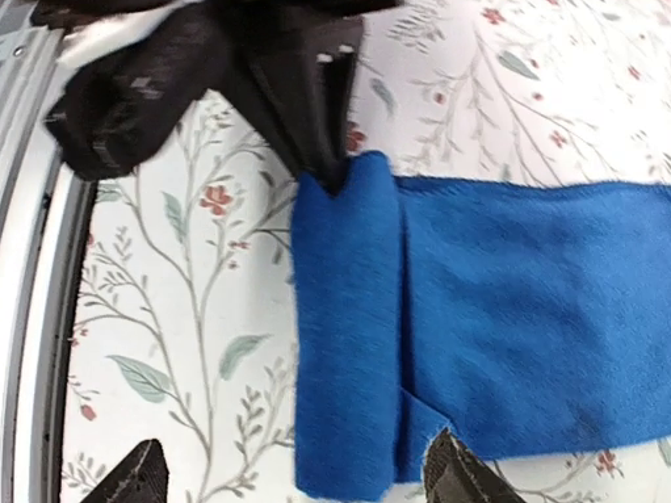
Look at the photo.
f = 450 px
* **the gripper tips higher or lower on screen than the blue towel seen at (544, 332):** lower
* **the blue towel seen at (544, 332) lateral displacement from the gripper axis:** right 120 millimetres
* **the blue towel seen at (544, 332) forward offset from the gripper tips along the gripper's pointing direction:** 85 millimetres
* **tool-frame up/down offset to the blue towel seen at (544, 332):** down 36 millimetres
